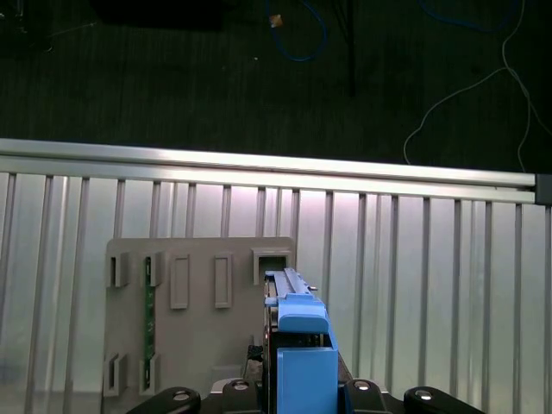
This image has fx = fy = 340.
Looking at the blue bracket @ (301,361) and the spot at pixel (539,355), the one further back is the spot at pixel (539,355).
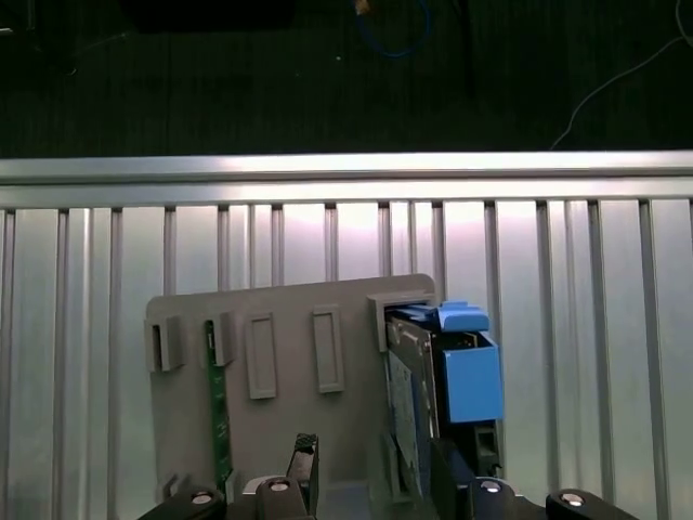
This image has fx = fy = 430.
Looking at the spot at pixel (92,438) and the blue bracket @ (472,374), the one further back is the spot at pixel (92,438).
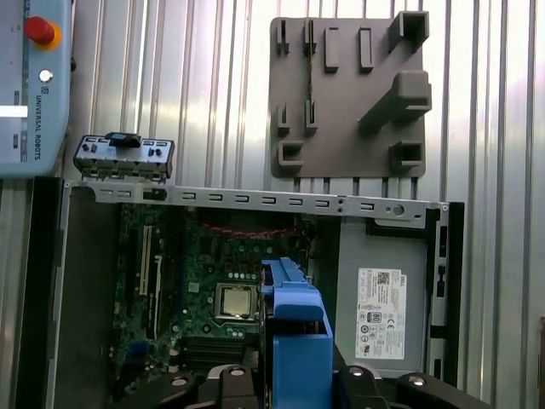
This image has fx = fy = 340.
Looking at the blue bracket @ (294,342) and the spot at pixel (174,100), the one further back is the spot at pixel (174,100).
